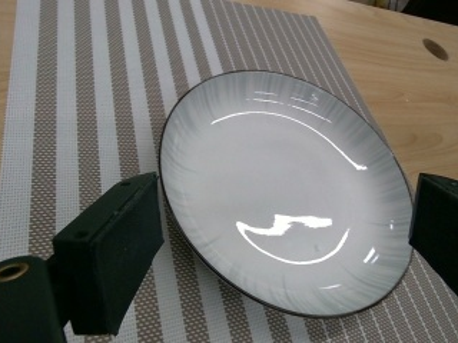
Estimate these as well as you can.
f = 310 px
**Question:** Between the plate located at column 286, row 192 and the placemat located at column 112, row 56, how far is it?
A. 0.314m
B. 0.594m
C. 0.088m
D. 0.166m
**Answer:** D.

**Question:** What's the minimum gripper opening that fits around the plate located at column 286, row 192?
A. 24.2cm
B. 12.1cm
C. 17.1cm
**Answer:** C.

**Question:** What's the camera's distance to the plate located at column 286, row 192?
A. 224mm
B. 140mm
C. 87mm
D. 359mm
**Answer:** A.

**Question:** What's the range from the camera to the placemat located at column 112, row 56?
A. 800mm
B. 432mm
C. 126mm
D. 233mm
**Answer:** D.

